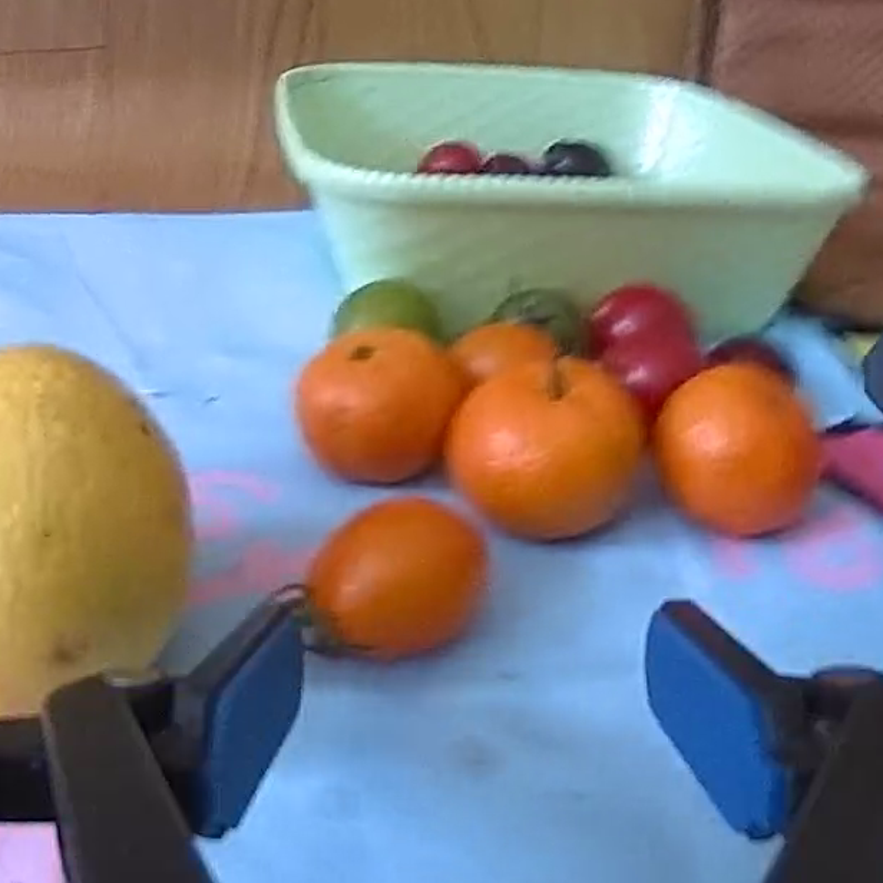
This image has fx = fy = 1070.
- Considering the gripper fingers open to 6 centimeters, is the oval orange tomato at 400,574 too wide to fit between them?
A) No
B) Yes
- A
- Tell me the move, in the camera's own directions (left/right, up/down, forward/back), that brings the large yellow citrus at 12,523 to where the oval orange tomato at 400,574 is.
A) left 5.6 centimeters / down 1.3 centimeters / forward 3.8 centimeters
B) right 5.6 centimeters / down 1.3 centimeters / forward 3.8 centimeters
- B
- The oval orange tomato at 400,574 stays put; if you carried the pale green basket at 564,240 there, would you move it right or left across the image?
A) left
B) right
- A
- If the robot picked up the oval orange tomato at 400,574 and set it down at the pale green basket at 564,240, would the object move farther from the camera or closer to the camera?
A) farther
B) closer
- A
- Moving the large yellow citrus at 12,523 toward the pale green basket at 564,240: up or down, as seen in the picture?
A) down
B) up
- B
